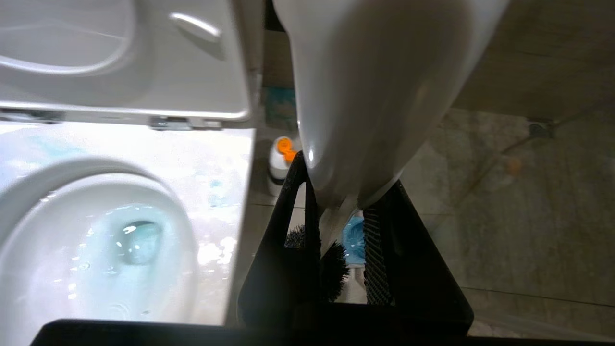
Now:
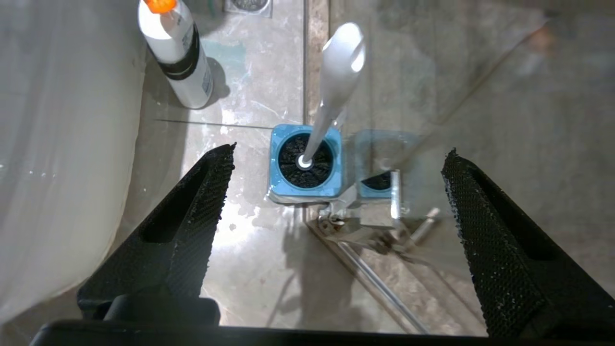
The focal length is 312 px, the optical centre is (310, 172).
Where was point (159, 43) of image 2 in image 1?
[280, 171]
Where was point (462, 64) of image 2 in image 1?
[467, 160]
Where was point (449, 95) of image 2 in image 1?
[458, 184]
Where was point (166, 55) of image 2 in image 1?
[281, 175]
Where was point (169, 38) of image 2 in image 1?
[287, 169]
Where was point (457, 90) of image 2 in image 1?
[464, 180]
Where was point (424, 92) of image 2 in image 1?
[439, 182]
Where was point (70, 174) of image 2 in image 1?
hidden
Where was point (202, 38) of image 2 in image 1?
hidden
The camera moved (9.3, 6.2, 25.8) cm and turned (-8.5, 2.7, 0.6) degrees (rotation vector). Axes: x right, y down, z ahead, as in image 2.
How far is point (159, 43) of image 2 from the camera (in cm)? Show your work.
Same point in image 1: (280, 171)
Lens distortion: small
Corrected for the turn = (280, 171) rotated by (8.5, -2.7, -0.6) degrees = (264, 125)
Parallax in x = 264 − 159 = 105 px
Pixels from centre = 264 − 310 = -46 px
Depth = (focal length × move right − pixels from centre × move ahead) ÷ parallax = (312 × 9.3 − (-46) × 25.8) ÷ 105 = (2901.6 − (-1186.8)) ÷ 105 = 4088.4 ÷ 105 = 38.9 cm
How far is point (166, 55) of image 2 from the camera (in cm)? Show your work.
Same point in image 1: (281, 175)
Lens distortion: small
Corrected for the turn = (281, 175) rotated by (8.5, -2.7, -0.6) degrees = (266, 129)
Parallax in x = 266 − 166 = 100 px
Pixels from centre = 266 − 310 = -44 px
Depth = (focal length × move right − pixels from centre × move ahead) ÷ parallax = (312 × 9.3 − (-44) × 25.8) ÷ 100 = (2901.6 − (-1135.2)) ÷ 100 = 4036.8 ÷ 100 = 40.4 cm
